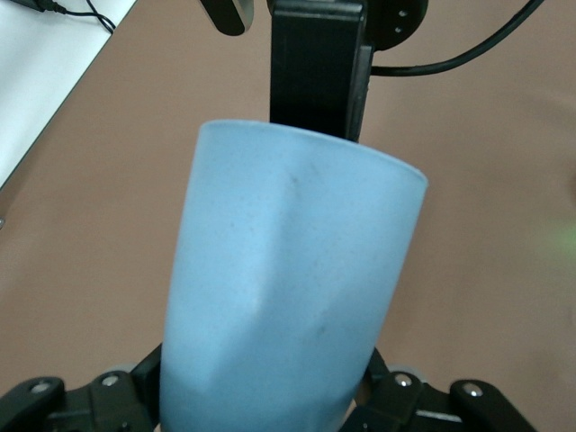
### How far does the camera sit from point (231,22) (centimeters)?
17.5 centimeters

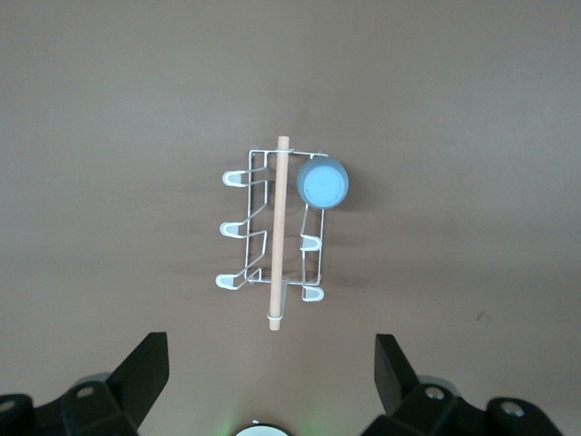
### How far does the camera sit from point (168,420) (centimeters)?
69.0 centimeters

